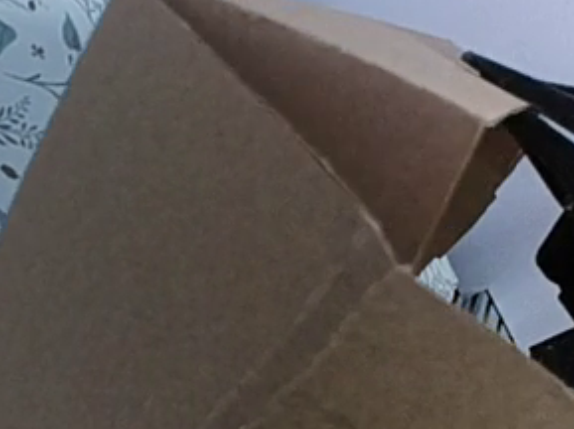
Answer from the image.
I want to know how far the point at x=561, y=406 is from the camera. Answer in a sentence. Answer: Along the camera's viewing axis, the point at x=561, y=406 is 0.080m out.
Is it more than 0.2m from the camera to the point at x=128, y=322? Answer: nope
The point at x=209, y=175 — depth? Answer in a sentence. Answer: In camera coordinates, the point at x=209, y=175 has a depth of 0.089m.
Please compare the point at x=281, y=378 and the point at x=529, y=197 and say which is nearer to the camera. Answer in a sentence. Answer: The point at x=281, y=378 and the point at x=529, y=197 differ in depth, and the closer of them is the point at x=281, y=378.
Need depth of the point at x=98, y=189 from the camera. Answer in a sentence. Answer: By my estimate, the point at x=98, y=189 is 0.105m from the camera.
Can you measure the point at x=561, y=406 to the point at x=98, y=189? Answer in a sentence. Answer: The distance separating the point at x=561, y=406 and the point at x=98, y=189 is roughly 0.075m.
